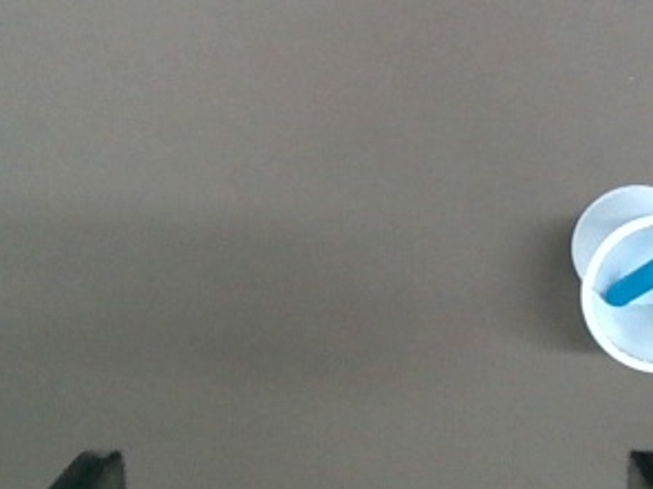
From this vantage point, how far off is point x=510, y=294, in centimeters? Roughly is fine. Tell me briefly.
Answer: The z-distance from the camera to point x=510, y=294 is 56cm.
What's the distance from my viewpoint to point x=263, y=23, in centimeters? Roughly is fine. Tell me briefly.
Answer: From where the picture was taken, point x=263, y=23 is about 54cm away.
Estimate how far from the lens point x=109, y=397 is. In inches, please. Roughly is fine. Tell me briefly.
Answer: The distance between the lens and point x=109, y=397 is 25in.
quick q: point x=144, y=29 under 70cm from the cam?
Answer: yes
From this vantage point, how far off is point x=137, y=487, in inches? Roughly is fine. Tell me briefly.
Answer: From the lens, point x=137, y=487 is about 25in away.
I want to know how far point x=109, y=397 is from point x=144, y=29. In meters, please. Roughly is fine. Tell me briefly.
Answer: The distance separating point x=109, y=397 and point x=144, y=29 is roughly 0.26m.
